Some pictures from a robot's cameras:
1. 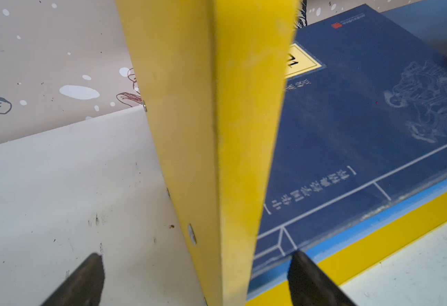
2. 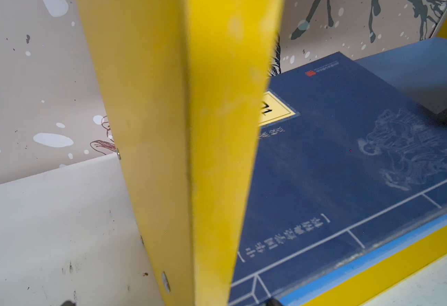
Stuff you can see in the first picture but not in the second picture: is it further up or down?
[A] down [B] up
A

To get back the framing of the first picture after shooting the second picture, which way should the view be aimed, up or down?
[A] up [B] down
B

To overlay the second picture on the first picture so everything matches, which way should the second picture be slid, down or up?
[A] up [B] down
A

